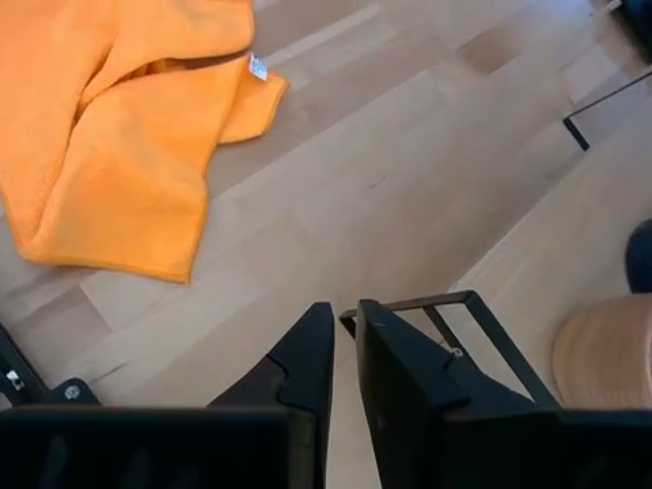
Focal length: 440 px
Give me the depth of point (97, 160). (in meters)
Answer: Approximately 0.333 meters
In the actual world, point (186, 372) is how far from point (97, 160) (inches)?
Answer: Approximately 7.3 inches
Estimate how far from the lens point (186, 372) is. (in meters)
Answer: Approximately 0.357 meters
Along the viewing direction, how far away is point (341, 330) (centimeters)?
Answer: Approximately 41.3 centimeters
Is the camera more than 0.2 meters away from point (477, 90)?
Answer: Yes
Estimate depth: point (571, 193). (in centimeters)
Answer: Approximately 34.2 centimeters
